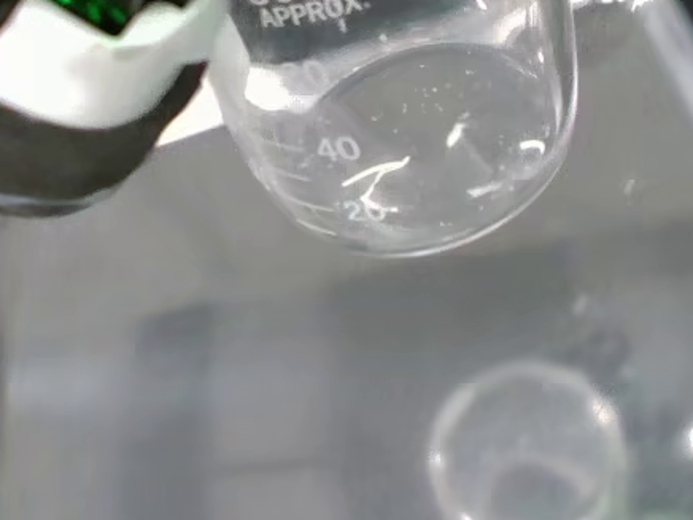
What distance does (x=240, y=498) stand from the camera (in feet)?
0.875

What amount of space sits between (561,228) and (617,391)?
0.175 feet

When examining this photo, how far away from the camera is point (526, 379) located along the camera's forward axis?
26.3 centimetres

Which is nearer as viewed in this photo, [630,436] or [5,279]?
[630,436]

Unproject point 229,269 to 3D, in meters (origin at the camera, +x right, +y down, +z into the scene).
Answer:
(-0.037, 0.003, 0.308)

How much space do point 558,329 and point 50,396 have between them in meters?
0.157

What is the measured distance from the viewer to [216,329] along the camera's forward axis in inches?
11.72

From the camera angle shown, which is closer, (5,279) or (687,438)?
(687,438)

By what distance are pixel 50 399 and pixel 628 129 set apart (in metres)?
0.197

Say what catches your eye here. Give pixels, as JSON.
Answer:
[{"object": "beaker", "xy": [394, 64]}]

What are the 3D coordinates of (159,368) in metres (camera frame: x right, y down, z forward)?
(-0.057, 0.033, 0.297)

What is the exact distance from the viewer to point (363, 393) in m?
0.274

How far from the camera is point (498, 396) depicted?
0.262 metres

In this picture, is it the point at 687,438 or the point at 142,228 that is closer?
the point at 687,438

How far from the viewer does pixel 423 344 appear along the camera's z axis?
27.7 cm

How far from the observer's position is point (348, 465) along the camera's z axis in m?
0.263

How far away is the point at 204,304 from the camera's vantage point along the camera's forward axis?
30.4 cm

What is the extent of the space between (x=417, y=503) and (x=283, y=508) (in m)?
0.037
